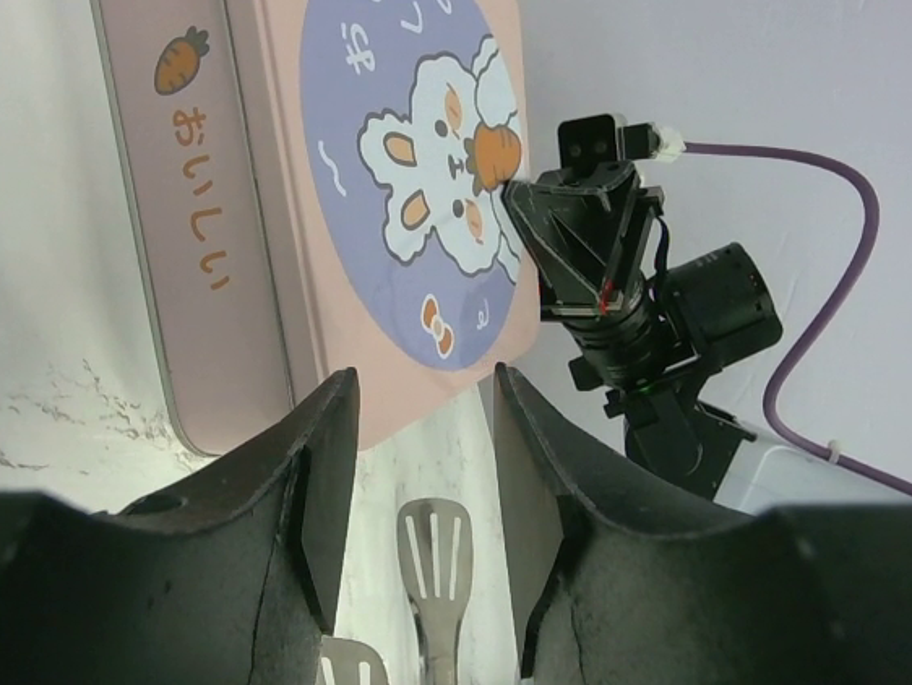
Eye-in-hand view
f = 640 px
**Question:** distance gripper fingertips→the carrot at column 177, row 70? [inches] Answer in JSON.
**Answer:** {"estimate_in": 4.2}

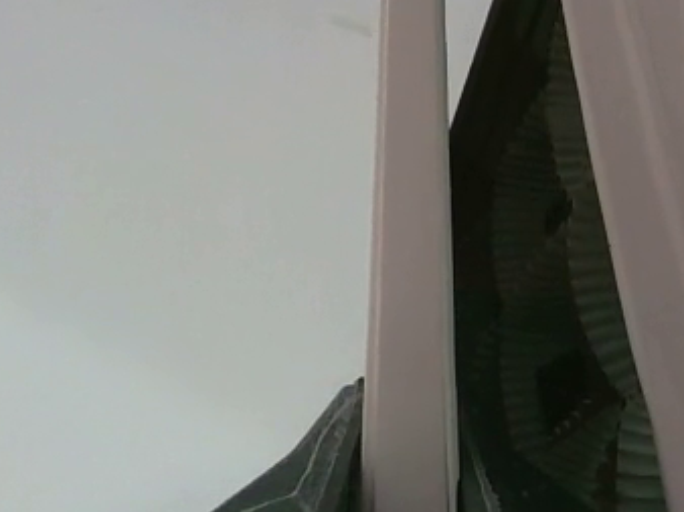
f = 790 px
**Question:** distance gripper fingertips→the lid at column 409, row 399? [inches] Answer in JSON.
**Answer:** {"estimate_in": 1.6}

